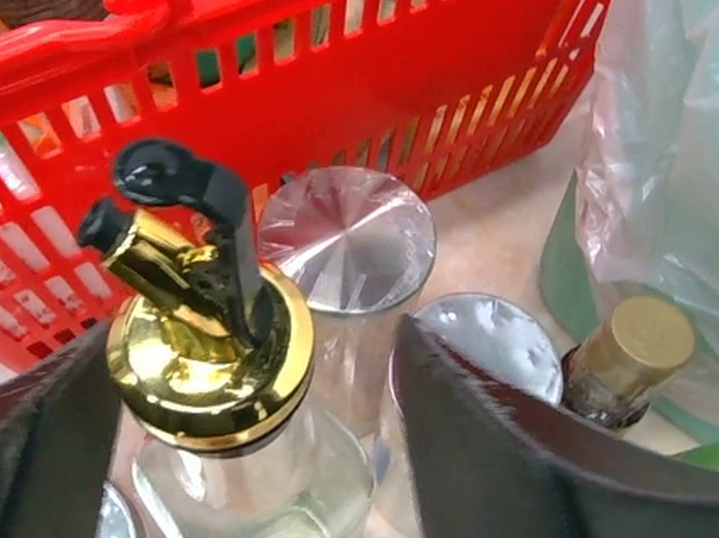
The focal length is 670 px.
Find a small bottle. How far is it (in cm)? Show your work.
Position in the image: (645, 340)
Edge pixels: (595, 331), (655, 390)
Span in the image = √((655 − 595)² + (390 − 331)²) = 84 px
True span ≈ 2.8 cm
Depth = focal length × true span / span in the image = 670 × 2.8 / 84 = 22.3 cm
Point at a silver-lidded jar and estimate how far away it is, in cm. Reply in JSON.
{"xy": [344, 230], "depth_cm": 25.3}
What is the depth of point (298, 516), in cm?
17.1
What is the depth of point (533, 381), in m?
0.221
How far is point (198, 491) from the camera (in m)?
0.156
